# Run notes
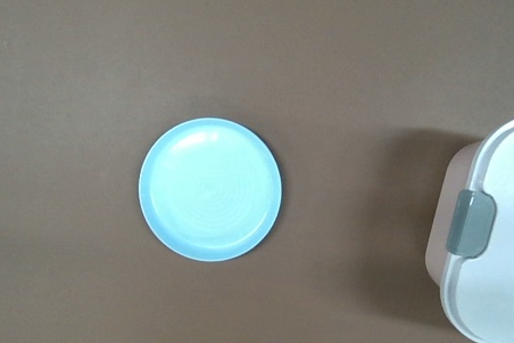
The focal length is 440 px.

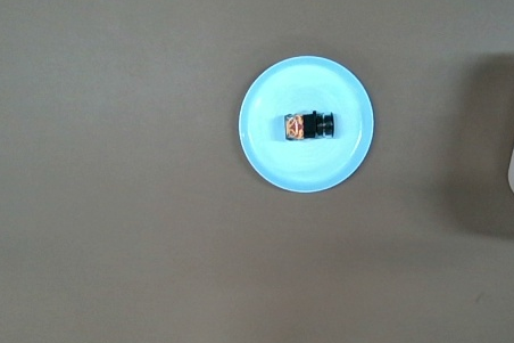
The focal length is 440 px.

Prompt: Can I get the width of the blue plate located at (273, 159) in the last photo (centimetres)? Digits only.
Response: 18.6

